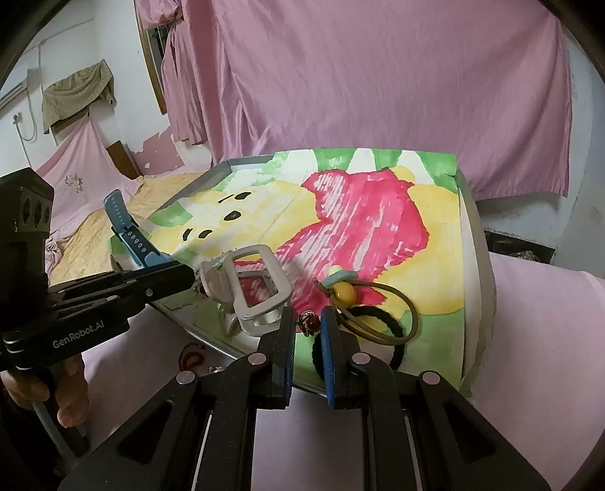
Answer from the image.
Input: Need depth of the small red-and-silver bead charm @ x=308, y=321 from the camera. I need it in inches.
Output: ~5.0 in.
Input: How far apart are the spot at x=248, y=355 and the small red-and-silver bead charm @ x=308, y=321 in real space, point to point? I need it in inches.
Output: ~2.1 in.
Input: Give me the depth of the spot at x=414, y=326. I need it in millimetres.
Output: ~120 mm.
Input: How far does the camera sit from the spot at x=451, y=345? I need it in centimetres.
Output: ~10.5 cm.
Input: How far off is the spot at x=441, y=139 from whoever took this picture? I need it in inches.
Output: ~25.1 in.
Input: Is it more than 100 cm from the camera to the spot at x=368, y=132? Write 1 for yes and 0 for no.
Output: 0
